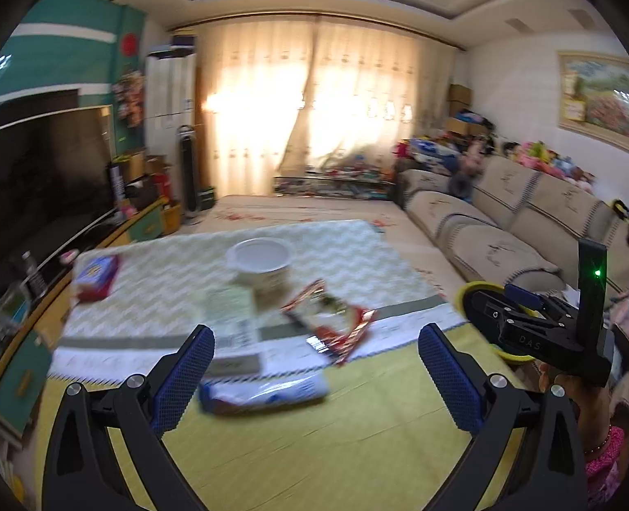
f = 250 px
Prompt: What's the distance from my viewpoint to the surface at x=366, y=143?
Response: About 2.69 metres

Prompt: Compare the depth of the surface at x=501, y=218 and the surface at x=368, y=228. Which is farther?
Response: The surface at x=501, y=218

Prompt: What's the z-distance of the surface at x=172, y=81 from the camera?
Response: About 1.71 metres

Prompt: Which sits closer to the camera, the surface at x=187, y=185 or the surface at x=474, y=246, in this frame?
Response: The surface at x=474, y=246

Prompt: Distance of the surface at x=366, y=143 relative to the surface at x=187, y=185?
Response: About 2.01 metres

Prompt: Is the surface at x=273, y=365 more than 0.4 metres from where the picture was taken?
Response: No

